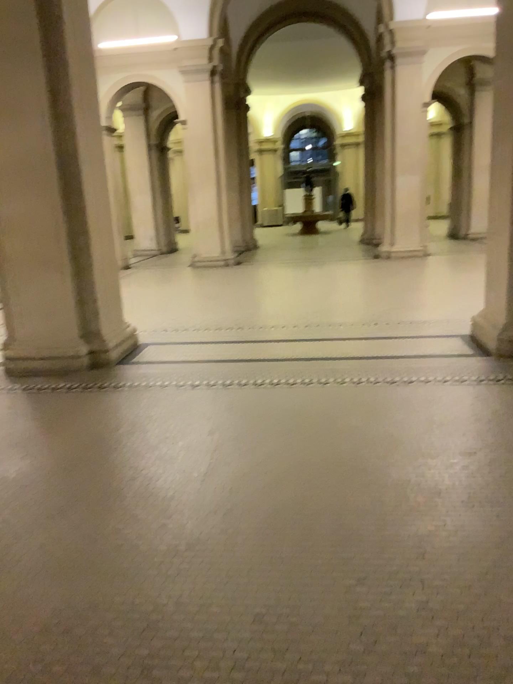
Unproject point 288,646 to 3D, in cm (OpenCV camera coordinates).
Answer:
(10, 97, 177)

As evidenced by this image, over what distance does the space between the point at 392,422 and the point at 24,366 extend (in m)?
3.21

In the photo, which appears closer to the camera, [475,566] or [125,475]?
[475,566]

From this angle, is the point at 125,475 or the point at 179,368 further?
the point at 179,368

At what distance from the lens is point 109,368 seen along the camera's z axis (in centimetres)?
498

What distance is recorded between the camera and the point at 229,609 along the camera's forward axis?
1953 millimetres

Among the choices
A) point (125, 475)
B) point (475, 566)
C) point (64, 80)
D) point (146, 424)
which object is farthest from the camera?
point (64, 80)

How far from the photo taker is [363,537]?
2.34 meters

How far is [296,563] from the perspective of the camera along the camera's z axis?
7.18ft

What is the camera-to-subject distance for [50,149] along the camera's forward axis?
4707 millimetres

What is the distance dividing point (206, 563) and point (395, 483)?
3.46ft

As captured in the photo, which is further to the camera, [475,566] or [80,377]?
[80,377]

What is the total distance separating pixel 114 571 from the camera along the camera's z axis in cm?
219

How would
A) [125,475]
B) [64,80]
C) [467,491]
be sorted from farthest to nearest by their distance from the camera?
[64,80]
[125,475]
[467,491]

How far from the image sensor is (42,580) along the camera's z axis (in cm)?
217

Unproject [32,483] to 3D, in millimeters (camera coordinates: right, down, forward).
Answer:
(-1160, 775, 2955)

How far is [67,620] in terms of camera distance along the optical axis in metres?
1.94

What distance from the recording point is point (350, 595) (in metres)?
1.99

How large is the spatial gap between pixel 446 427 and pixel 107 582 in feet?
7.17

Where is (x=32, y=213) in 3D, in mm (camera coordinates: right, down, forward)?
(-1862, -1007, 4746)

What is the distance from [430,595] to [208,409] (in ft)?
7.19

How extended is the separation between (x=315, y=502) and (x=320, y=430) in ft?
2.87

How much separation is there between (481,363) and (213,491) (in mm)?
2895
